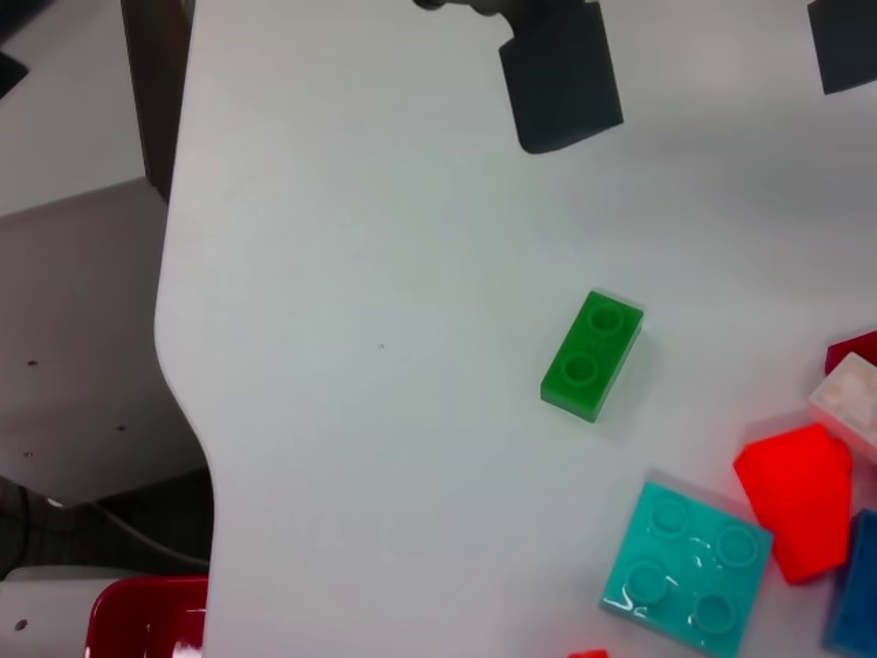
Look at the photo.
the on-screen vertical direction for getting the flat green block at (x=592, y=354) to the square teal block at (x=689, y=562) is down
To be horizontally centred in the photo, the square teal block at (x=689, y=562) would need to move left.
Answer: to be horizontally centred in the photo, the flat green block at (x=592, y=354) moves left.
